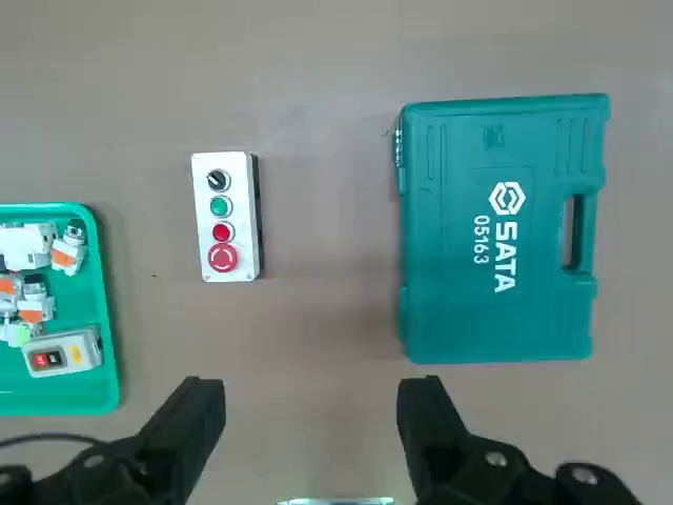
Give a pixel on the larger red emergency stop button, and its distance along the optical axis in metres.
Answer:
(223, 259), 0.527 metres

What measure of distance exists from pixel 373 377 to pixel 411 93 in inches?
16.70

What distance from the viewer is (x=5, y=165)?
0.596m

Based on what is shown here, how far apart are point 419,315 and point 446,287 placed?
5.1cm

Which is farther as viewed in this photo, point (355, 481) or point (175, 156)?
point (355, 481)

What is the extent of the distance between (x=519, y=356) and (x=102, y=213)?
0.634 metres

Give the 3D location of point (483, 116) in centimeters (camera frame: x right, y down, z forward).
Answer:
(17.4, -17.1, 49.1)

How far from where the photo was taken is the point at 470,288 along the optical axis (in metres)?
0.533

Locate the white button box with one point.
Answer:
[225, 216]

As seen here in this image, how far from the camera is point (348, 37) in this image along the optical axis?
1.792 ft

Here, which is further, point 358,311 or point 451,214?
point 358,311

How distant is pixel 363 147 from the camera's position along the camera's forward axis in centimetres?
57.2

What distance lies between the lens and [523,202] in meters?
0.509

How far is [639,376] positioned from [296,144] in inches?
24.83

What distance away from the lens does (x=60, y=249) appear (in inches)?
23.16

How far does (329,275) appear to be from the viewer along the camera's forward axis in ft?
1.998

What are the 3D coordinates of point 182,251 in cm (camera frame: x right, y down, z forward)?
(-23.7, -0.7, 61.1)

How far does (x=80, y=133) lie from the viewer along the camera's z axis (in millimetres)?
583

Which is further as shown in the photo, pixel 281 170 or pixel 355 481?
pixel 355 481
